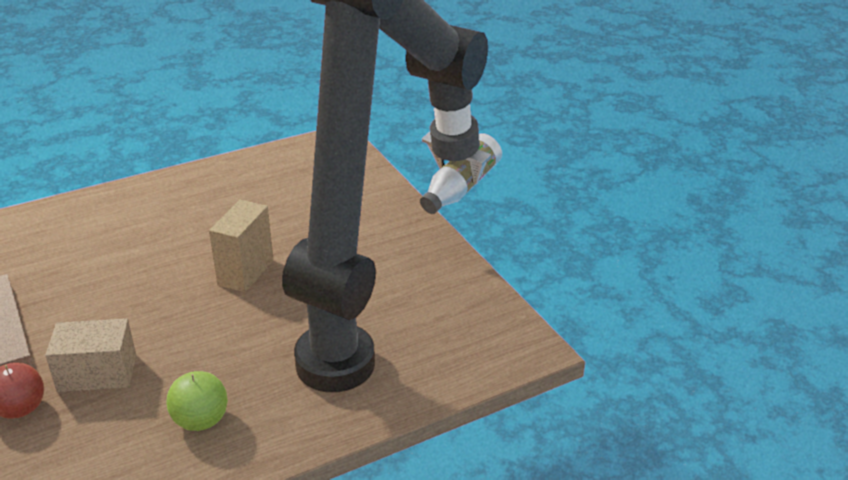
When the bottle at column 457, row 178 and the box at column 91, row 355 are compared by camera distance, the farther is the bottle.
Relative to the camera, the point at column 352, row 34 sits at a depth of 37.3 inches.
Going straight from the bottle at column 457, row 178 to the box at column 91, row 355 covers 21.1 inches.
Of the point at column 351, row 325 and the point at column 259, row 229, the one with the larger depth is the point at column 259, row 229.
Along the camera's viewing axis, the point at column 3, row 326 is 47.2 inches out.
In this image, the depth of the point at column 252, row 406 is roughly 43.9 inches.
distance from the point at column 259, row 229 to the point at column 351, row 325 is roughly 9.9 inches
